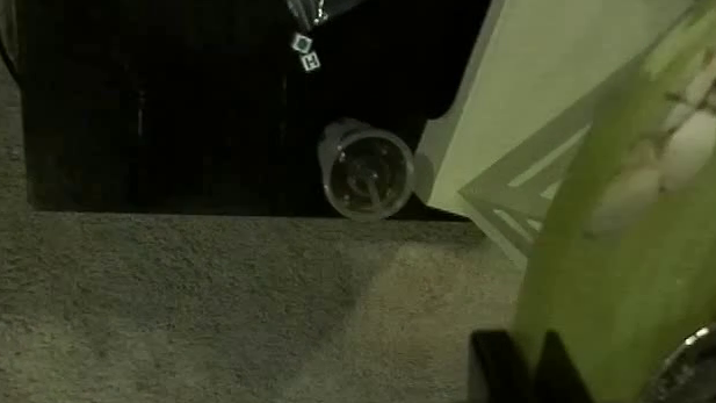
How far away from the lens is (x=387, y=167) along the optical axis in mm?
844

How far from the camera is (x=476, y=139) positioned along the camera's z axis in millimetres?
932

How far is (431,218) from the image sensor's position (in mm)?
1024

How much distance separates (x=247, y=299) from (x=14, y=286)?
14.98 inches

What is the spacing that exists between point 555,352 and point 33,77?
83.6cm

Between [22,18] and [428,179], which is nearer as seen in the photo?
[22,18]

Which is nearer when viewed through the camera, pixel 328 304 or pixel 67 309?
pixel 67 309

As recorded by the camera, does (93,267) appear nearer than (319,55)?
No

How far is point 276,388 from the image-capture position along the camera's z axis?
1.557m

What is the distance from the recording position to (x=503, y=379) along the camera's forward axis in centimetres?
14.4

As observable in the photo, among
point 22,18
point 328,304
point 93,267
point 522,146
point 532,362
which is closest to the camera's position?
point 532,362

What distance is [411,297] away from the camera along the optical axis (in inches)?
61.74

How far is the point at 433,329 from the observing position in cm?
160.1

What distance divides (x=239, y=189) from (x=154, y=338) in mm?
593

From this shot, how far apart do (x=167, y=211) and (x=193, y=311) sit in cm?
53.9

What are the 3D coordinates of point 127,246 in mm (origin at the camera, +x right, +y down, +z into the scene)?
(-381, 76, 1408)

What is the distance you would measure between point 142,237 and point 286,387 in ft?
1.286

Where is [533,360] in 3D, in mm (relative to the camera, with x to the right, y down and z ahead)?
(33, 30, 157)

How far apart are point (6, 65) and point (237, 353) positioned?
0.604m

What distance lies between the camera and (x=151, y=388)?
1.498 metres

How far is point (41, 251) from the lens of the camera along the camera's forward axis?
1.376 m

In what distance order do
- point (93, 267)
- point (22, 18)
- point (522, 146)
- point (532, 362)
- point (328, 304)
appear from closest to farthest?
point (532, 362), point (22, 18), point (522, 146), point (93, 267), point (328, 304)

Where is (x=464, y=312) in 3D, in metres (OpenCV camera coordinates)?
(0.203, 0.213, 1.606)
